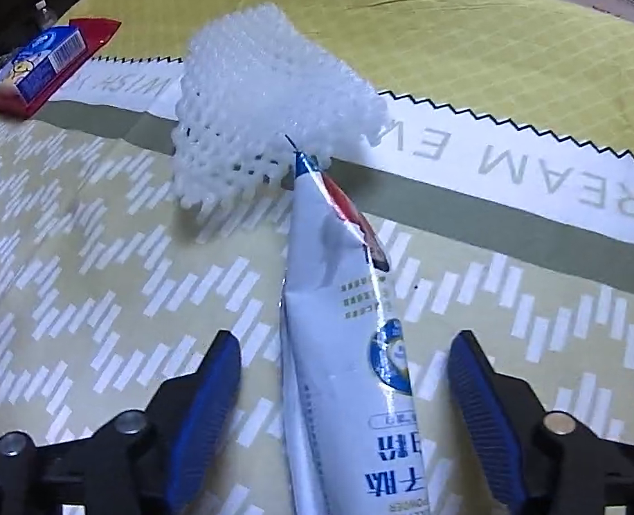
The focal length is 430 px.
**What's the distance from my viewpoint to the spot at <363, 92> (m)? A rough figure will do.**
About 0.16 m

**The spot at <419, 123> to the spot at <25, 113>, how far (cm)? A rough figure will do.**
About 28 cm

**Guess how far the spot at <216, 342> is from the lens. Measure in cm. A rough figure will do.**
About 11 cm

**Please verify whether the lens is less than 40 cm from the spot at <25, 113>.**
Yes

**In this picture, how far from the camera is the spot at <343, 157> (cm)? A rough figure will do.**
About 17 cm

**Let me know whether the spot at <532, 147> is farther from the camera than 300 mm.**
No

